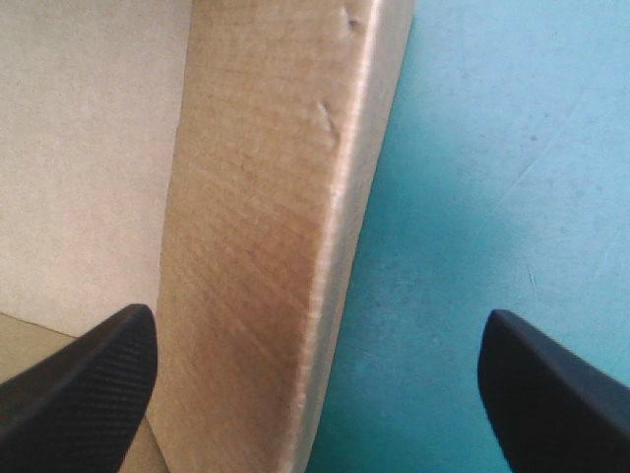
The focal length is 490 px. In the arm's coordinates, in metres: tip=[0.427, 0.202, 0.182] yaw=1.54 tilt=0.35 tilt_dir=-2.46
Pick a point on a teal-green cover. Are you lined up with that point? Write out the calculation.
Teal-green cover: pixel (499, 206)
Going straight down, the gripper lands at: (319, 341)
Gap right in the image ≈ 0.053 m
Gap up in the image ≈ 0.029 m
Image right, in the arm's axes = (cos(yaw), sin(yaw)) = (cos(1.54), sin(1.54)) = (0.031, 1.000)
Image up, in the arm's axes = (-sin(yaw), cos(yaw)) = (-1.000, 0.031)
Move = gap right * image right + gap up * image up = 0.053 * (0.031, 1.000) + 0.029 * (-1.000, 0.031) = (-0.027, 0.054) m
Target = tip + move = (0.427, 0.202) + (-0.027, 0.054) = (0.400, 0.256) m
Length of the move = sqrt((-0.027)^2 + 0.054^2) = 0.060 m
Lined up (within 0.02 m)? 0.060 >= 0.02, so no
